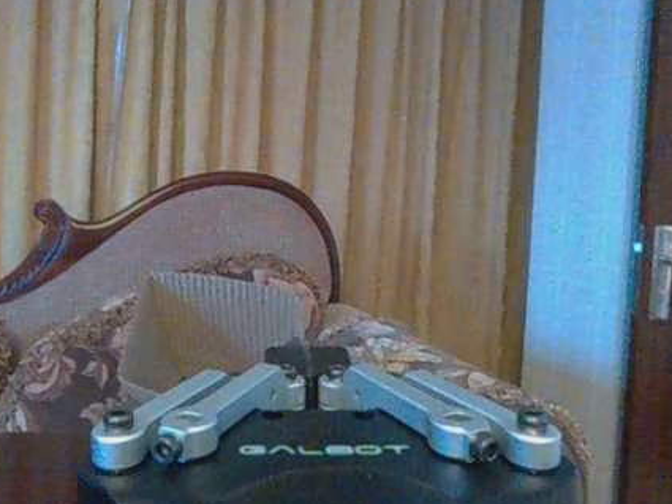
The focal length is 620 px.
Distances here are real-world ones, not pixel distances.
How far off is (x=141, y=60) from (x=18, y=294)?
94.7 cm

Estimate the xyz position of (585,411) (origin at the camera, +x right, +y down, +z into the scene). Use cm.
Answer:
(70.9, 45.4, 187.3)

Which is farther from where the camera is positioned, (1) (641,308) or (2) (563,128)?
(2) (563,128)

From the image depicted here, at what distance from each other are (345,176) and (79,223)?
3.462 feet

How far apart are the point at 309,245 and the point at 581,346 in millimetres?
860

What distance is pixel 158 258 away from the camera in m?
1.574

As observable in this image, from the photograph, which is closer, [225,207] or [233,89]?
[225,207]

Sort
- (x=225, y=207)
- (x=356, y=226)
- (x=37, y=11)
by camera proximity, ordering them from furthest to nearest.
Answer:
(x=356, y=226) → (x=37, y=11) → (x=225, y=207)

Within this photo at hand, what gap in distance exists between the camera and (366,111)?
7.742 feet

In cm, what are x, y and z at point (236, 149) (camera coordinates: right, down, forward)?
(-36.5, -37.8, 222.4)

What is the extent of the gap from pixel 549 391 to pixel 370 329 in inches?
34.66

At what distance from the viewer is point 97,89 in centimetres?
201.2

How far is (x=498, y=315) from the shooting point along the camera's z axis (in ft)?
8.471

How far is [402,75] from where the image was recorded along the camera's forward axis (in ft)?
7.866

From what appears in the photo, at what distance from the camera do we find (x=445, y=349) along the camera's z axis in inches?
98.50

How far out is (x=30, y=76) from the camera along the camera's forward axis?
6.393 feet

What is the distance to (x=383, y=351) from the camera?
1.282 metres

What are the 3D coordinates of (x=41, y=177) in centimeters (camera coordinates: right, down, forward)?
(-99.5, -25.1, 199.2)

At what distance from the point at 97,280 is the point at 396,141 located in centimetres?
131.4

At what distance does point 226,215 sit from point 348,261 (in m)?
0.837

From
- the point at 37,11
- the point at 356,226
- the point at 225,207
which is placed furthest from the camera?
the point at 356,226

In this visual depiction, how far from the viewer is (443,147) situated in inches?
96.79

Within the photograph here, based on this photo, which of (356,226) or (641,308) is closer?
(641,308)
